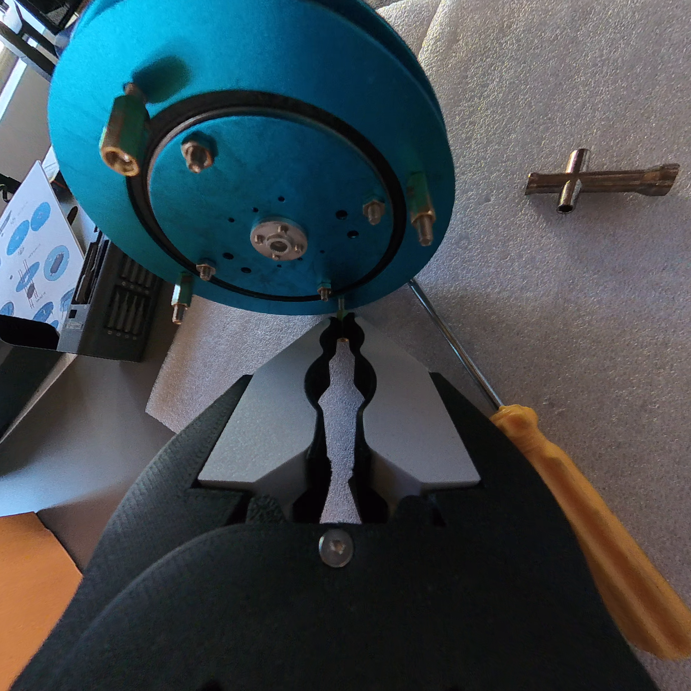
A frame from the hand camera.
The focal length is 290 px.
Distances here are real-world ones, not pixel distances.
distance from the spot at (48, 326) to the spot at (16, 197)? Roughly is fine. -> Around 9 inches
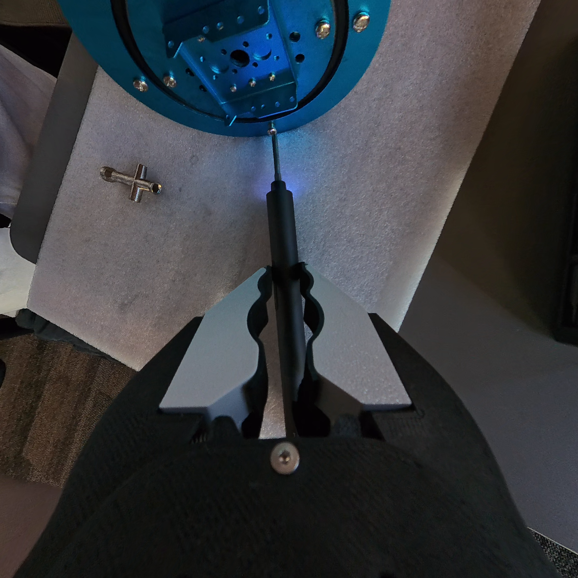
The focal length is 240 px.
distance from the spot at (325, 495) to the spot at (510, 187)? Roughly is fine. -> Around 7 inches
